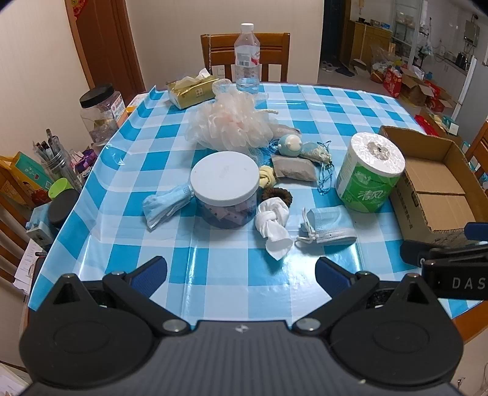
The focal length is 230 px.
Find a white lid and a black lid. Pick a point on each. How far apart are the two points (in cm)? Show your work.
White lid: at (224, 178), depth ≈ 31.5 cm
Black lid: at (102, 92), depth ≈ 40.5 cm
Difference in the image plane ≈ 37.0 cm
Depth difference = 40.5 − 31.5 = 9.0 cm
Straight-line distance = √(difference in the image plane² + depth difference²) = √(37.0² + 9.0²) = 38.1 cm
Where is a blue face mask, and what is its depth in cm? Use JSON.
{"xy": [161, 205], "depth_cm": 33.8}
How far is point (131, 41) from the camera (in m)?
1.539
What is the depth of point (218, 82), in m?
0.383
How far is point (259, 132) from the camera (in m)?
0.397
